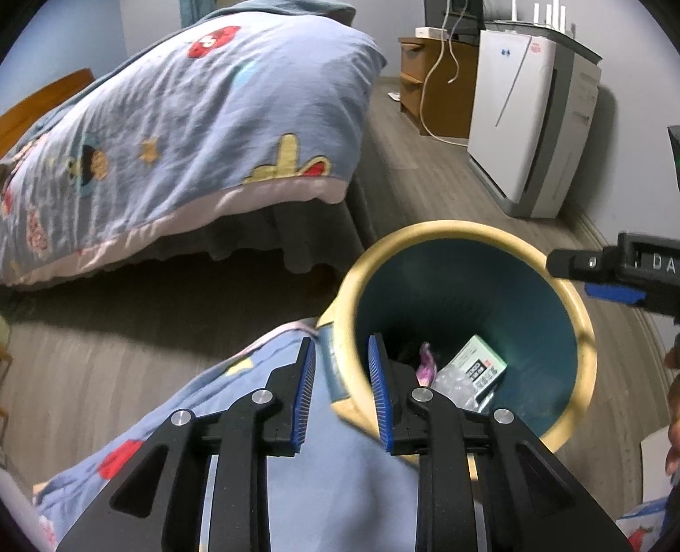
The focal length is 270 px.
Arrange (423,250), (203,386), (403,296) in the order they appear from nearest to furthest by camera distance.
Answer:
(203,386), (423,250), (403,296)

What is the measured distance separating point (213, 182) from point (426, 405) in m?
0.262

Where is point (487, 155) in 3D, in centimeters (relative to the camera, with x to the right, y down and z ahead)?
(50.5, -41.4, 76.7)

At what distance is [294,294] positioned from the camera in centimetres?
56.7

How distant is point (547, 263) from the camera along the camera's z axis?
13.4 centimetres

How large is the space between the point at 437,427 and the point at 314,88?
0.801 feet

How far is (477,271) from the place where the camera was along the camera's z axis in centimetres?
30.8

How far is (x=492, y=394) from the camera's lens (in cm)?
33.2

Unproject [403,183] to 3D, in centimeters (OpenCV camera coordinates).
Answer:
(20.7, -30.3, 84.0)

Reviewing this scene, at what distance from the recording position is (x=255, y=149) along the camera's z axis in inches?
8.34

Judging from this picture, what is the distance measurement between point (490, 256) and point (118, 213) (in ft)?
1.788

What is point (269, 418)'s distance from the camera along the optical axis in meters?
0.070

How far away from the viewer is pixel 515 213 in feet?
2.299

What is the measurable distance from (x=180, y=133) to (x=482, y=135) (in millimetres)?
919

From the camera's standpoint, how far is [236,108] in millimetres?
210

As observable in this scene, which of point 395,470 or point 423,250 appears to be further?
point 423,250

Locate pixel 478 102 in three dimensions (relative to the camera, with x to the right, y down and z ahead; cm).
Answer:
(48.6, -61.1, 72.0)

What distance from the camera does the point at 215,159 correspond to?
0.229 m

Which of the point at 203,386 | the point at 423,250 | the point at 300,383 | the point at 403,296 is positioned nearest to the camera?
the point at 300,383

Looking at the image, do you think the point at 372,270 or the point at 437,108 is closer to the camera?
the point at 372,270

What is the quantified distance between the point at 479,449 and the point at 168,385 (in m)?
0.566

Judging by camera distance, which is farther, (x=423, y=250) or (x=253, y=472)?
(x=423, y=250)

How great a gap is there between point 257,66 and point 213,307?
1.616 ft
